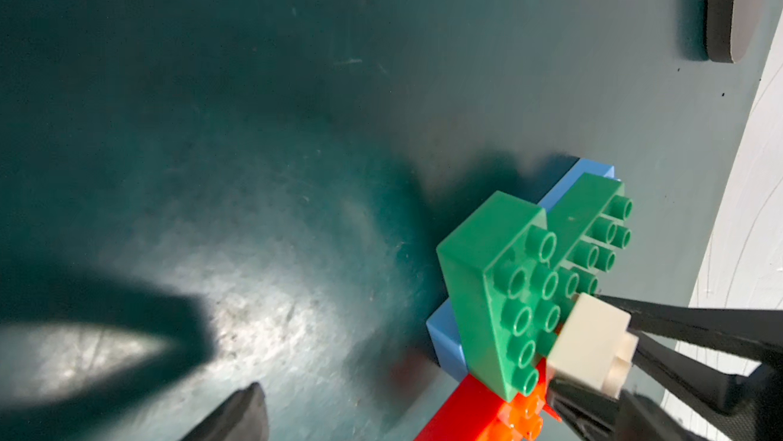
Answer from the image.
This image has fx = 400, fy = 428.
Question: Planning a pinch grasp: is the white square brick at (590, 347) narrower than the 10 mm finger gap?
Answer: no

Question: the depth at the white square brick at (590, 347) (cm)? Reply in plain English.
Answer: The white square brick at (590, 347) lies at roughly 14.5 cm from the camera.

